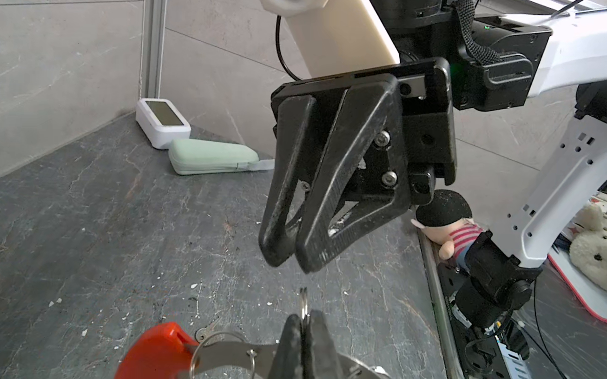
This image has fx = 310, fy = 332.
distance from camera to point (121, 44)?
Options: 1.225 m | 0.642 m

0.642 m

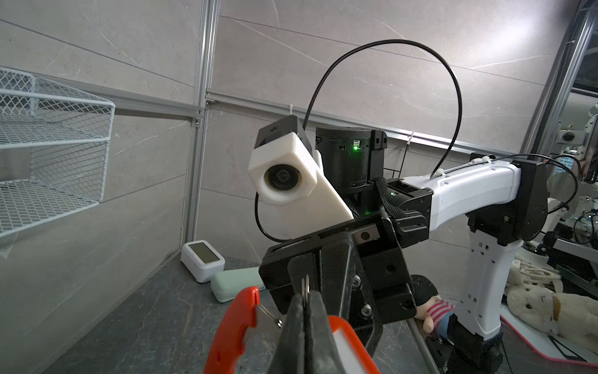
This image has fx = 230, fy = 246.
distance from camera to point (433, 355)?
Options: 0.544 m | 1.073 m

0.544 m

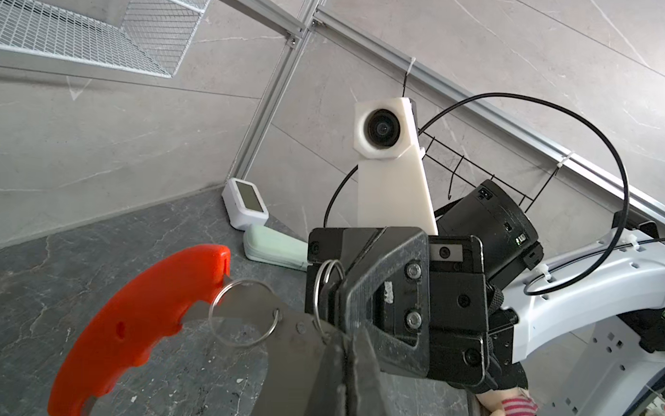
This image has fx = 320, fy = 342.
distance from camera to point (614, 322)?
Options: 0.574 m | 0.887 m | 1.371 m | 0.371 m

0.371 m

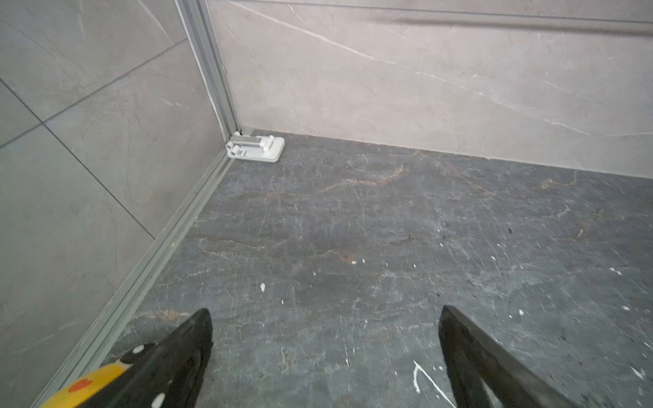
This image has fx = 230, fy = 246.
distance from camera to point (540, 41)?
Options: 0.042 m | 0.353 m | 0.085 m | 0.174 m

0.353 m

